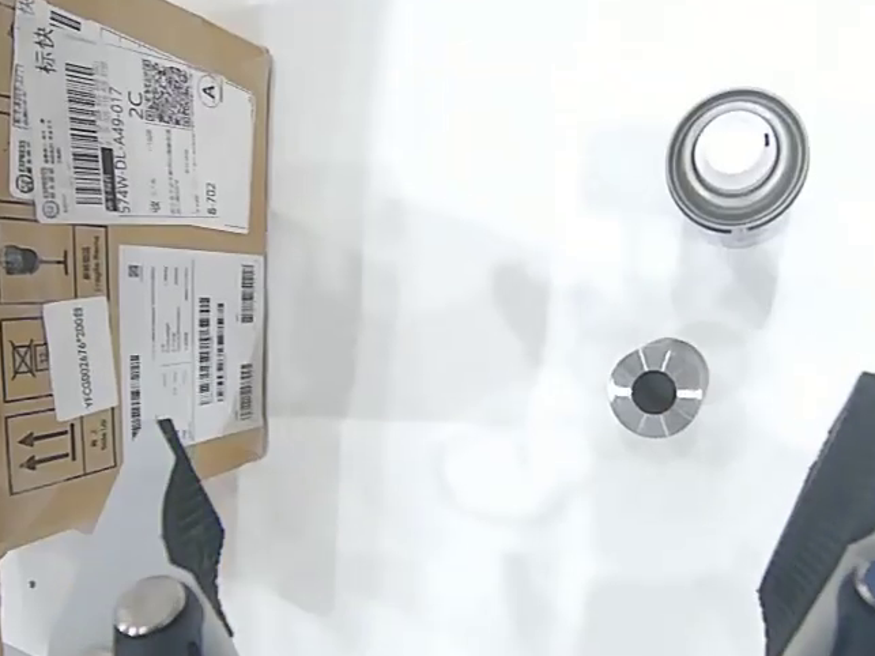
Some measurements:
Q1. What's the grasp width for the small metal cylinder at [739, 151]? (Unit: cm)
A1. 4.4 cm

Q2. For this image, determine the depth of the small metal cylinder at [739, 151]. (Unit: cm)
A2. 19.1 cm

